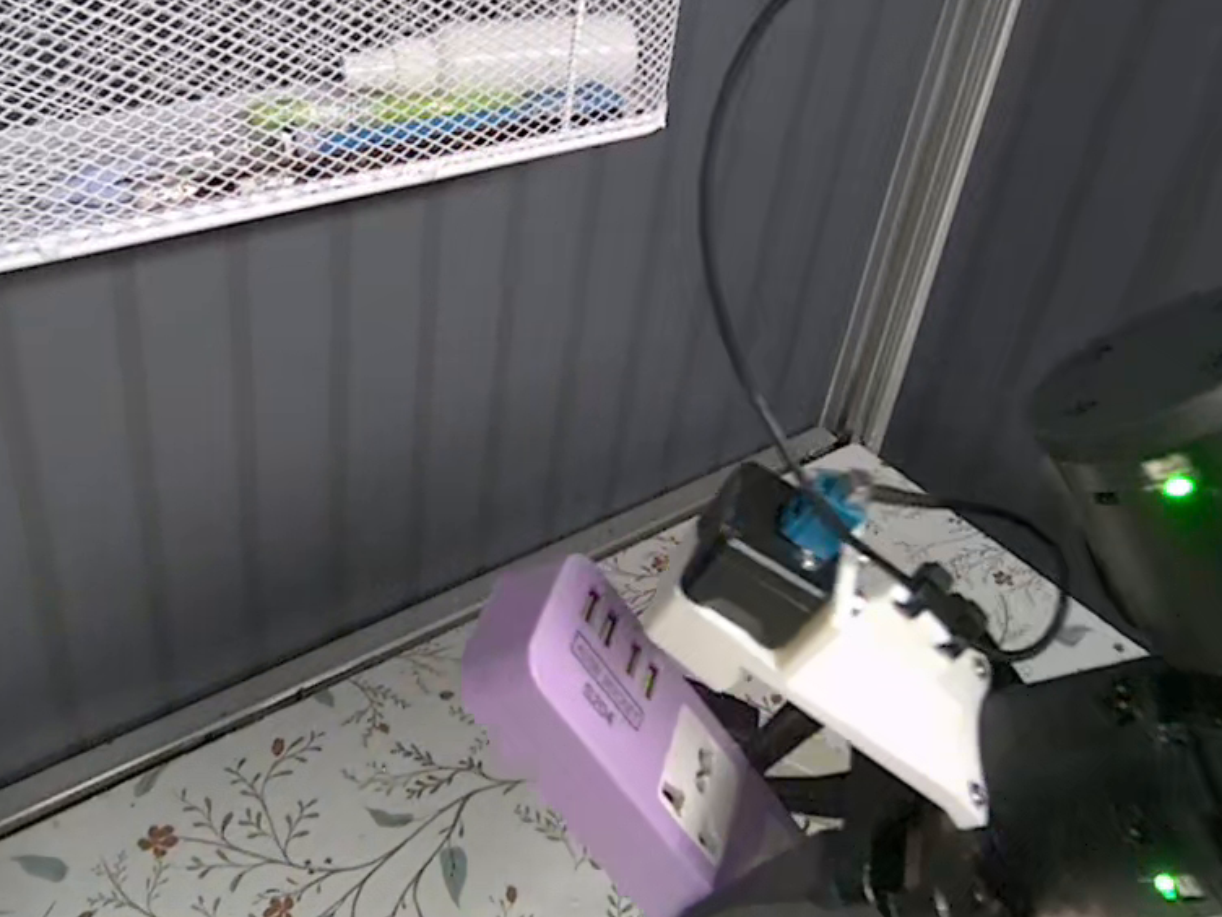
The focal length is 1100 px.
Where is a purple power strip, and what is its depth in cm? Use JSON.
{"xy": [585, 704], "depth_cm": 32.1}
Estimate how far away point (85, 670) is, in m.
0.607
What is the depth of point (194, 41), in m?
0.396
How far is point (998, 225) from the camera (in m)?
0.792
